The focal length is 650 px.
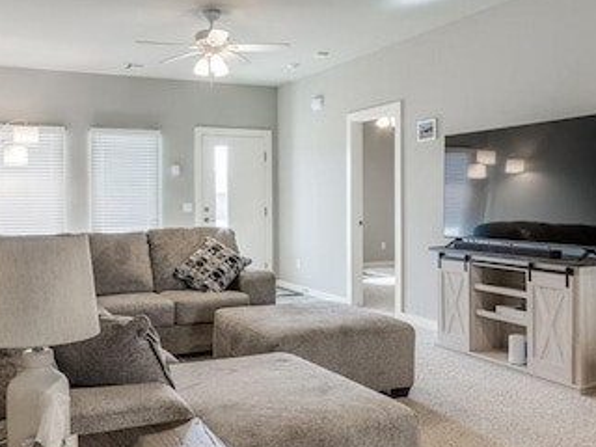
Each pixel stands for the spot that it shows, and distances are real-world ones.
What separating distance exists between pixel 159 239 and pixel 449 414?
298 centimetres

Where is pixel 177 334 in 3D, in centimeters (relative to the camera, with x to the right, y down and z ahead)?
(-88, 81, 483)

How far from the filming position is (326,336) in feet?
12.0

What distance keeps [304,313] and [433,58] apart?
2.94m

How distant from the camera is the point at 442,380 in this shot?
13.9 ft

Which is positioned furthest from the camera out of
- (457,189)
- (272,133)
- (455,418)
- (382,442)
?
(272,133)

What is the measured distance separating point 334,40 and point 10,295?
5.22m

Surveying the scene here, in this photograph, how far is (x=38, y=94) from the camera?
7.49 metres

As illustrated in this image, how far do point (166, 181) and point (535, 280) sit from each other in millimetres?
5125

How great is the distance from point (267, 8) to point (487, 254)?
2.56 metres

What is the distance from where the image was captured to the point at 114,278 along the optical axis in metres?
5.25

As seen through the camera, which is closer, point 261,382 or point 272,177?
point 261,382

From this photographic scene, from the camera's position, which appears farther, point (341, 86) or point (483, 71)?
point (341, 86)

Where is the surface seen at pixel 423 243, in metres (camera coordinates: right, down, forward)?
(1.15, 0.17, 5.92)

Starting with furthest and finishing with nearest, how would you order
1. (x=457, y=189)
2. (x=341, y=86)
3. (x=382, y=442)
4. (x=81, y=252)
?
(x=341, y=86)
(x=457, y=189)
(x=382, y=442)
(x=81, y=252)

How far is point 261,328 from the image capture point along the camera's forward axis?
12.3 feet

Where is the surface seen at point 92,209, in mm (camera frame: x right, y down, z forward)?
(-2431, -173, 7754)

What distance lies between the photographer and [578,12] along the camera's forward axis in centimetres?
441

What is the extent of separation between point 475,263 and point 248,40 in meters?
3.07

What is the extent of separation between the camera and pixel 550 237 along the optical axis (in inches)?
168

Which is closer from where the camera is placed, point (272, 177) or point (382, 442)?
point (382, 442)

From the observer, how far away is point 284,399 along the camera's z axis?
92.9 inches

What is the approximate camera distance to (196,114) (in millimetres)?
8259
